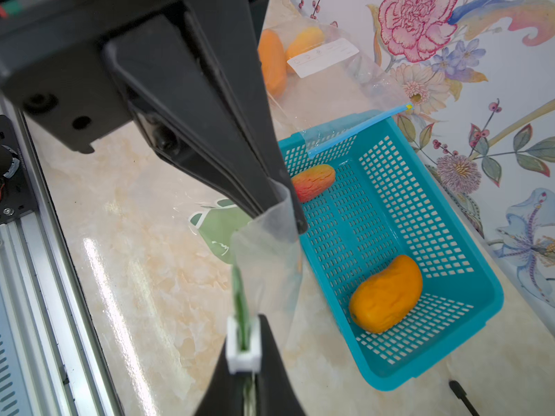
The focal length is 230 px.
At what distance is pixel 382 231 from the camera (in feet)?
1.629

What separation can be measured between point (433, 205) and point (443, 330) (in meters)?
0.183

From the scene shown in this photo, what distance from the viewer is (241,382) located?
6.5 cm

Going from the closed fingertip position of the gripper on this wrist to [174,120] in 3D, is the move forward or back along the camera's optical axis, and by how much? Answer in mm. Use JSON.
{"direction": "back", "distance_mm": 31}

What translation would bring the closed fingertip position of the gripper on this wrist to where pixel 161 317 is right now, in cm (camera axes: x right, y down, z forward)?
(-17.8, 11.7, 26.5)

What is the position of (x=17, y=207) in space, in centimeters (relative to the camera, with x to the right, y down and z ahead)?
(-43.3, 0.0, 34.3)

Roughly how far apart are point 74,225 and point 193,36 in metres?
0.445

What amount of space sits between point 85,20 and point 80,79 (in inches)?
0.57

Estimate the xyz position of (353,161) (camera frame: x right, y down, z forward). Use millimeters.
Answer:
(162, -97, 527)

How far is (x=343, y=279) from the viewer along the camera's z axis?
17.62 inches

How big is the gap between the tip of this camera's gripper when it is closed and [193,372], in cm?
33.9

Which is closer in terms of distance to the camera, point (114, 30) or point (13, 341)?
point (114, 30)

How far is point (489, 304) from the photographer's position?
385mm

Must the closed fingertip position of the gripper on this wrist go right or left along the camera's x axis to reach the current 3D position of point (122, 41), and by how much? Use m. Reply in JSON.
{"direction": "left", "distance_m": 0.032}

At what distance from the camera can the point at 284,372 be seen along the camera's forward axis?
0.068 metres

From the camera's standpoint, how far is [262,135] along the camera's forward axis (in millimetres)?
80

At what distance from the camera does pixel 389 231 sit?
50.1cm

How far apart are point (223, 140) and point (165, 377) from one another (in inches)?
15.85

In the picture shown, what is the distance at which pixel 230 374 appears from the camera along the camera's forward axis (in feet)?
0.218

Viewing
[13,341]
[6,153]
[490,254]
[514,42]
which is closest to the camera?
[13,341]

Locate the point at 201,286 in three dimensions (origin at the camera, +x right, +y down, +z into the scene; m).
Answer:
(-0.130, 0.123, 0.389)

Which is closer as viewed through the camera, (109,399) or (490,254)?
(109,399)

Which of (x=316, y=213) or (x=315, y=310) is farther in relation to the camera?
(x=316, y=213)

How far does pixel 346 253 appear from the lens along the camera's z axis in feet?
1.528

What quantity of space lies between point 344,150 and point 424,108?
20.7 centimetres

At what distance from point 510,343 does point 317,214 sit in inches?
16.52

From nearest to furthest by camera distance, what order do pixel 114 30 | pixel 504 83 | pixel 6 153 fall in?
pixel 114 30 → pixel 6 153 → pixel 504 83
